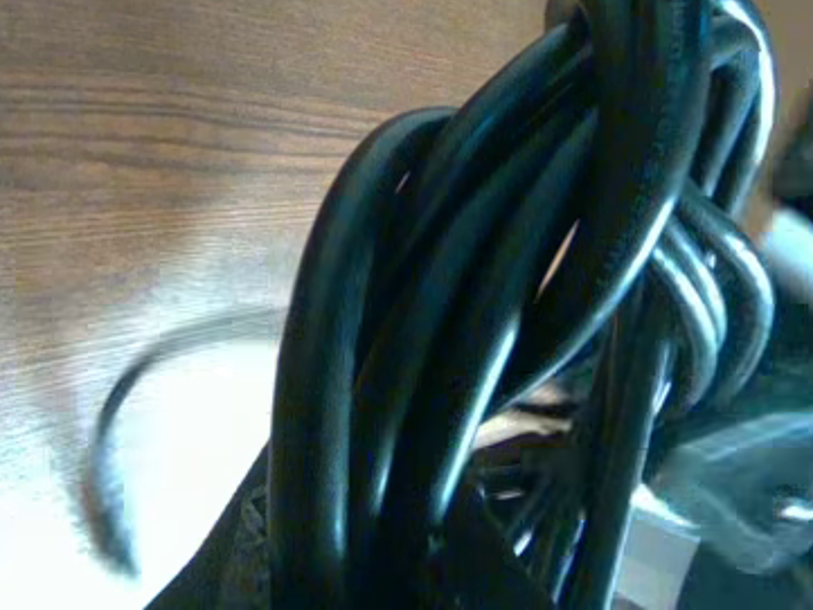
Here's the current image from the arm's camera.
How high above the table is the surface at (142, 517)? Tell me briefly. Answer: It's 0.0 centimeters up.
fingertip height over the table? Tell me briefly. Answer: The tips are 19.9 centimeters up.
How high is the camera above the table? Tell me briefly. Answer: The camera is at 25.6 centimeters.
